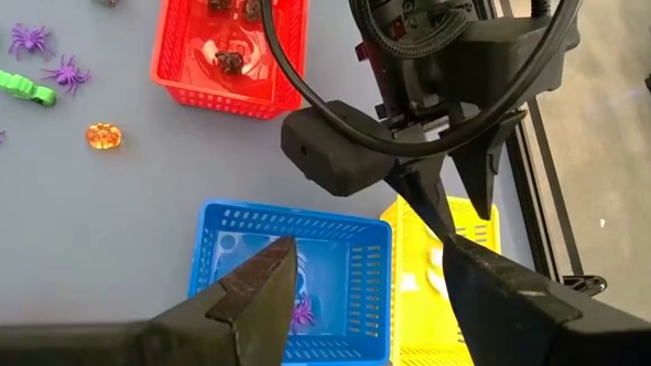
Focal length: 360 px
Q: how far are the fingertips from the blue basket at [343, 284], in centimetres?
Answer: about 23.2 centimetres
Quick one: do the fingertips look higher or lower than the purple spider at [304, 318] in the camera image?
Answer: higher
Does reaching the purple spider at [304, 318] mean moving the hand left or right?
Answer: left
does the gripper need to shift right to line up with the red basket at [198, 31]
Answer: no
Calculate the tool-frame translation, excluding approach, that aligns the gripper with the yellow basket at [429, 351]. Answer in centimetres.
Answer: 7.9 centimetres to the right, 20.1 centimetres down
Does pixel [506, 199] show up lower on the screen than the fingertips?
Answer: no
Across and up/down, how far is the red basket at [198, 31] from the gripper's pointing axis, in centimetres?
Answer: 13.8 centimetres to the left, 8.3 centimetres up
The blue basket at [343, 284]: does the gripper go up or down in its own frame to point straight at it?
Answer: down
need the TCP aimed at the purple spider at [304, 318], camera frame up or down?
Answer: down
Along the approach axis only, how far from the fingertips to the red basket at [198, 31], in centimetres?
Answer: about 26.8 centimetres
